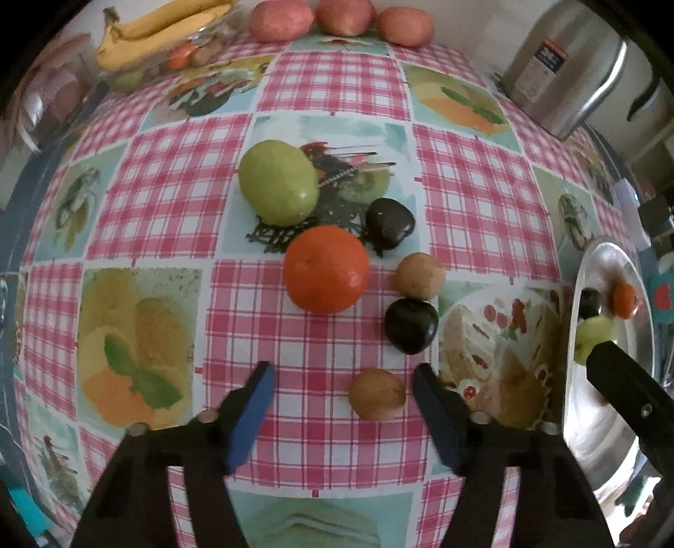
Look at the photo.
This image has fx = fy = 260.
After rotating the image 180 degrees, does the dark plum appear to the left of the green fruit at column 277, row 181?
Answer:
yes
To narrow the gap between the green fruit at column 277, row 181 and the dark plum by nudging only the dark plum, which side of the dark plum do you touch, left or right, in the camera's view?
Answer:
right
